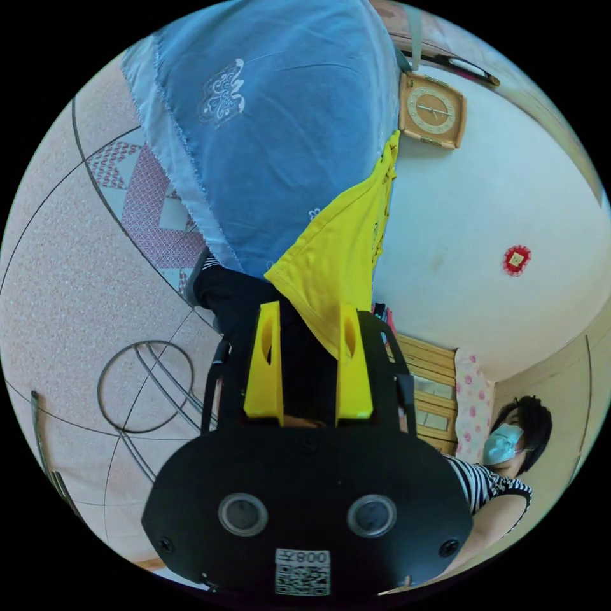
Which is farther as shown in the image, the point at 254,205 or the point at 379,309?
the point at 379,309

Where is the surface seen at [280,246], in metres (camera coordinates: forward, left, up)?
(0.430, 0.066, 0.160)

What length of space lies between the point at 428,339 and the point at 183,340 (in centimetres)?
348.6

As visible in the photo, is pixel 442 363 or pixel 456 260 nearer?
pixel 456 260

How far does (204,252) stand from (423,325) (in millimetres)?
3035

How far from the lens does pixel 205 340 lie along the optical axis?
105.7cm

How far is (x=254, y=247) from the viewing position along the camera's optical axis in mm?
475

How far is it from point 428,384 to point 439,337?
0.819 meters

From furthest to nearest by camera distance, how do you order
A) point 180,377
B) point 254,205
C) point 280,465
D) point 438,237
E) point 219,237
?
point 438,237 > point 180,377 > point 219,237 > point 254,205 > point 280,465

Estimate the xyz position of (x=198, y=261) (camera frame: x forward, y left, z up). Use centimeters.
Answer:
(78.1, 54.5, 24.6)

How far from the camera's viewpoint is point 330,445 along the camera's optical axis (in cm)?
4.7

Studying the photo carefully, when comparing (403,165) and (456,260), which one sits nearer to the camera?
(403,165)

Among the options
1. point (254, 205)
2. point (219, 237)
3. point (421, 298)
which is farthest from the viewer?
point (421, 298)

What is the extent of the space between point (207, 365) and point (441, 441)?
3.351 metres

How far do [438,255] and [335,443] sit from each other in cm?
212.6

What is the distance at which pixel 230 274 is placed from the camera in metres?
0.626

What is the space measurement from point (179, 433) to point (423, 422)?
3225 millimetres

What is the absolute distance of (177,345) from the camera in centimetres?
87.1

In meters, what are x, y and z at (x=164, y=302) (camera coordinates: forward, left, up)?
(0.731, 0.723, 0.038)

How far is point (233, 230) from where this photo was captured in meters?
0.443

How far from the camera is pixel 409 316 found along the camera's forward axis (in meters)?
2.521

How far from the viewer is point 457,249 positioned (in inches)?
53.40

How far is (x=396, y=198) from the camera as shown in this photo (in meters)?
1.299
